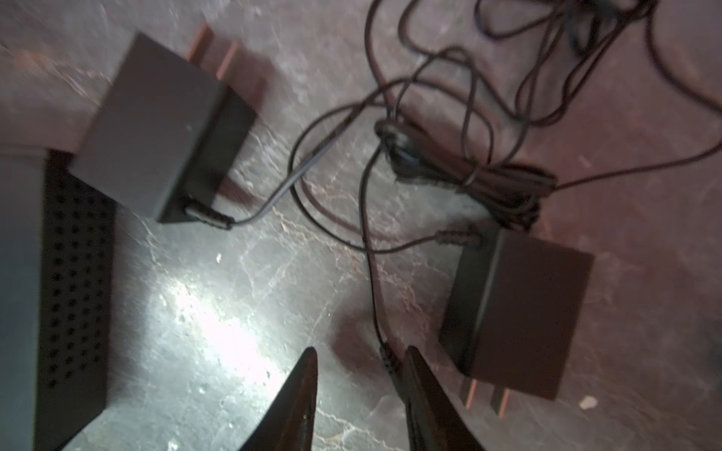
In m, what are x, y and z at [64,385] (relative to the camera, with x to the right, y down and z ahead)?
(-0.106, 0.057, 0.092)

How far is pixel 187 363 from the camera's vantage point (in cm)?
10.9

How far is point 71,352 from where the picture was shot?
0.093 meters

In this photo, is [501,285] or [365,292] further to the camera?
[365,292]

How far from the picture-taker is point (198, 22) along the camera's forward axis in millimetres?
106

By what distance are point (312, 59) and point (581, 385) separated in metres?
0.177

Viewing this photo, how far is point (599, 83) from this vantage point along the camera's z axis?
108mm

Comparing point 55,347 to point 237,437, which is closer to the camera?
point 55,347

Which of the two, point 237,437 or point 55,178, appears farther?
point 237,437

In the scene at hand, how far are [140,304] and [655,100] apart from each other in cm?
23.6

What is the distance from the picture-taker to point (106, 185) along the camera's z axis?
8.1cm

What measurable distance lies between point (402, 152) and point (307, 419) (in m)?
0.090

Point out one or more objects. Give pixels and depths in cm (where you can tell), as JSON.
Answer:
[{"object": "plug", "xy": [387, 361], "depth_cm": 10.9}, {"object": "thin black cable", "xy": [468, 117]}]

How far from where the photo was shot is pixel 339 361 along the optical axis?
4.32 inches

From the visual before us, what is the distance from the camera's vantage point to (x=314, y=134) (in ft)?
0.352

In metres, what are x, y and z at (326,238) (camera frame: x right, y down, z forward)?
(-0.013, 0.008, 0.109)

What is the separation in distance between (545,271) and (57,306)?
0.169m

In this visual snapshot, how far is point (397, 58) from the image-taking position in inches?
4.22
